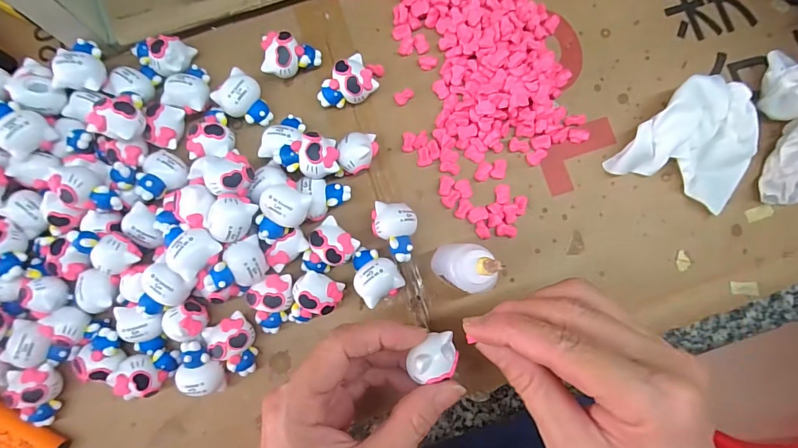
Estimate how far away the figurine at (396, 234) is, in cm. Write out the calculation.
Edge pixels: (398, 203), (398, 262)
True size ≈ 3.5 cm
Size in the image = 262 − 203 = 59 px
Focal length ≈ 420 px
Depth = focal length × true size / size in the image = 420 × 3.5 / 59 = 24.9 cm
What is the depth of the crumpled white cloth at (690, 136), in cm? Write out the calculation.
Edge pixels: (602, 162), (723, 210)
True size ≈ 7.6 cm
Size in the image = √((723 − 602)² + (210 − 162)²) = 130 px
Depth = focal length × true size / size in the image = 420 × 7.6 / 130 = 24.6 cm
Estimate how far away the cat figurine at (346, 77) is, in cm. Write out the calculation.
Edge pixels: (360, 53), (324, 107)
True size ≈ 4.0 cm
Size in the image = √((360 − 324)² + (107 − 53)²) = 65 px
Depth = focal length × true size / size in the image = 420 × 4.0 / 65 = 25.8 cm
